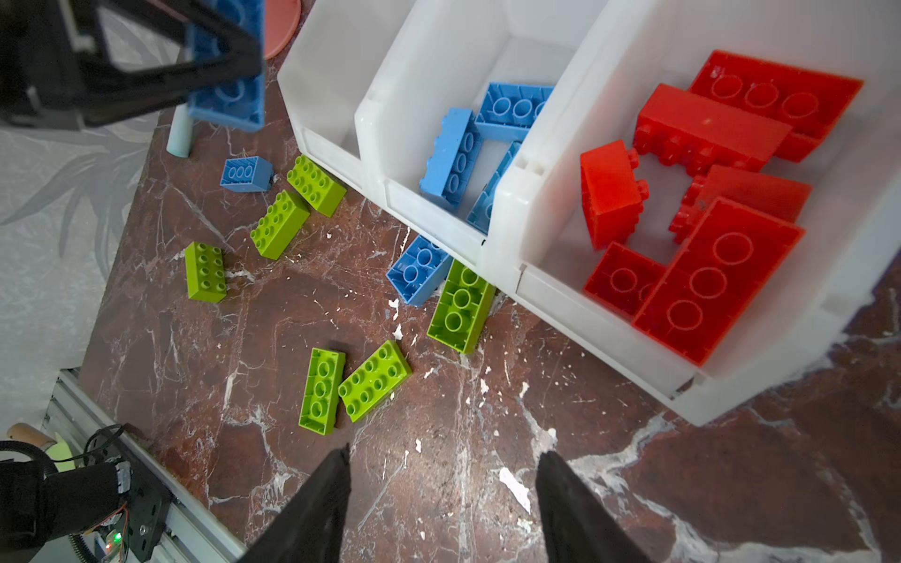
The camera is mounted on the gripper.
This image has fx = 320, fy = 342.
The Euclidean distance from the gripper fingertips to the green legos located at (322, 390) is 8.6 in.
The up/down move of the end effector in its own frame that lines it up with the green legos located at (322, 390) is 4.7 in down.
